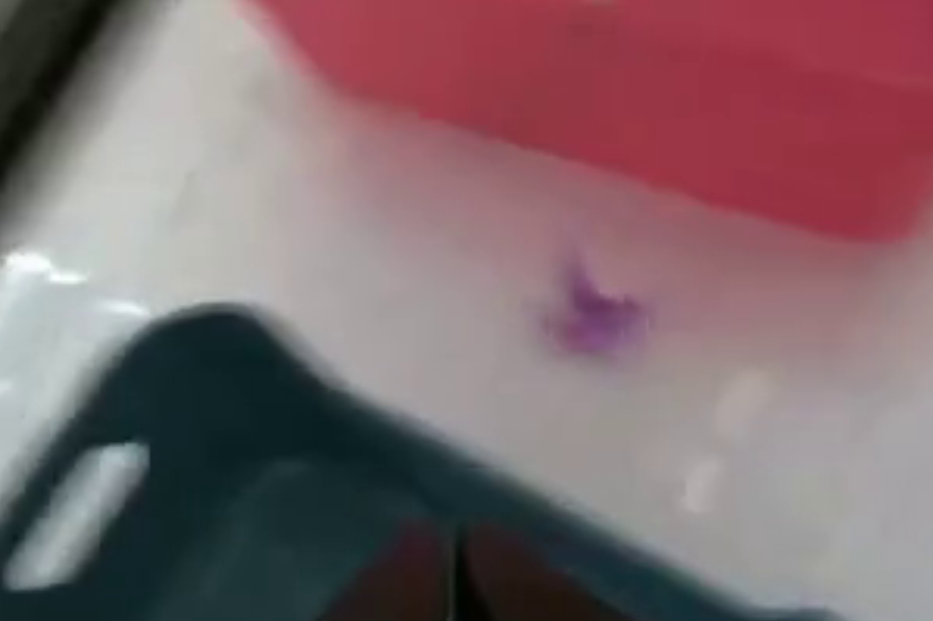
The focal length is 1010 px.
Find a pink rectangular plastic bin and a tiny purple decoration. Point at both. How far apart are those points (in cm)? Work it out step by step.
Pink rectangular plastic bin: pixel (775, 57), depth ≈ 16.8 cm
Tiny purple decoration: pixel (603, 319), depth ≈ 23.2 cm
Offset in the image plane ≈ 4.2 cm
Depth offset = 23.2 − 16.8 = 6.4 cm
Distance = √(offset in the image plane² + depth offset²) = √(4.2² + 6.4²) = 7.7 cm
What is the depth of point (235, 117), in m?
0.287
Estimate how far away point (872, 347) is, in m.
0.212
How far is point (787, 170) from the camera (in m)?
0.204
